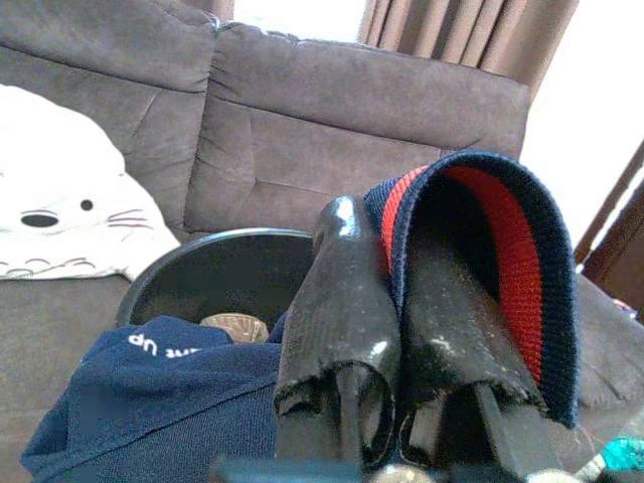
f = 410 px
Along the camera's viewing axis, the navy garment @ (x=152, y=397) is 17.4 centimeters out.
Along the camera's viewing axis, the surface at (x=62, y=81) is 87.8 centimeters out.
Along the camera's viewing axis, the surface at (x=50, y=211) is 61.4 centimeters out.
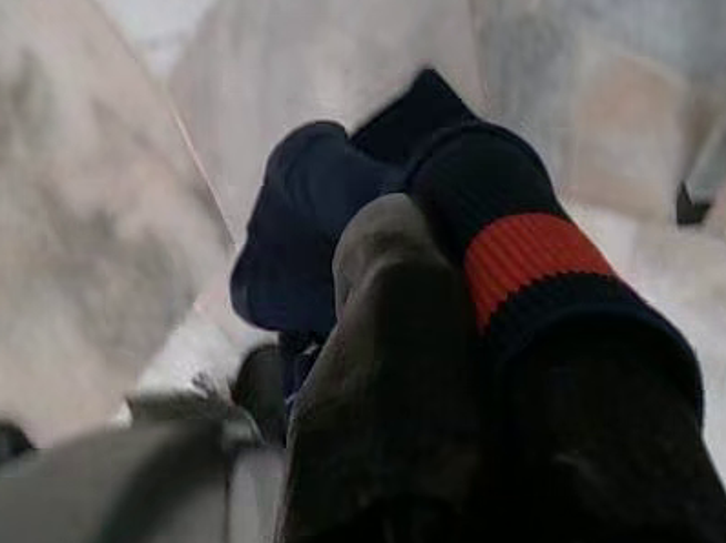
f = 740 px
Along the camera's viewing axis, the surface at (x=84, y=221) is 65.6 centimeters out.
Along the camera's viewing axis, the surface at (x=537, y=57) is 65.8 centimeters out.
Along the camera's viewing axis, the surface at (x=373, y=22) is 66.1 centimeters out.
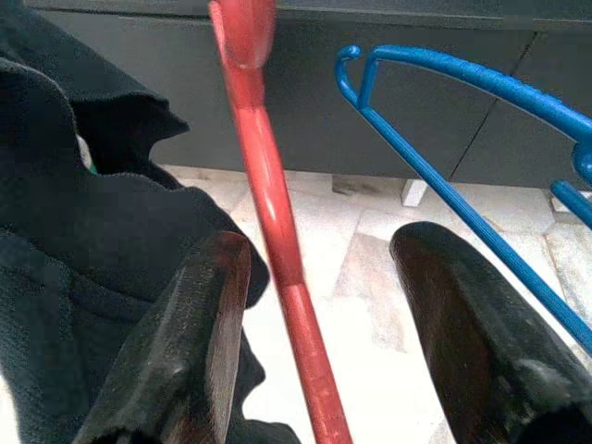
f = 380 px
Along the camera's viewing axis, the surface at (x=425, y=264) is 8.2 centimeters out.
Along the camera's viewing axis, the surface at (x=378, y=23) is 46.7 centimeters out.
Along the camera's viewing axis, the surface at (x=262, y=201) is 12.5 centimeters out.
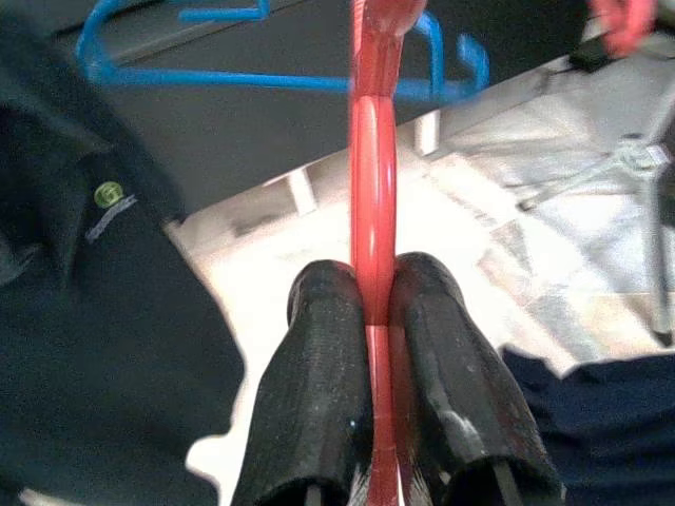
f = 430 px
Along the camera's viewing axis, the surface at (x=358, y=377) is 6.2 centimeters out.
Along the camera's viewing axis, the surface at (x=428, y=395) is 5.9 centimeters out.
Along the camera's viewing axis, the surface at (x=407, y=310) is 7.4 centimeters out.
